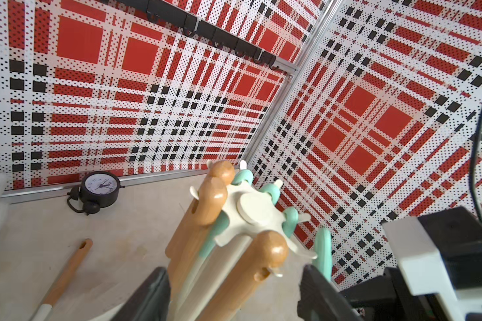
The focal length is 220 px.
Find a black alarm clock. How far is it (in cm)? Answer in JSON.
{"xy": [97, 192], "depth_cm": 54.4}
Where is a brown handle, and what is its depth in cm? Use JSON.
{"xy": [66, 276], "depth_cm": 40.8}
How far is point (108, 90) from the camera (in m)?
0.508
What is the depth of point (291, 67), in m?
0.804
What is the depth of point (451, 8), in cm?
56.3
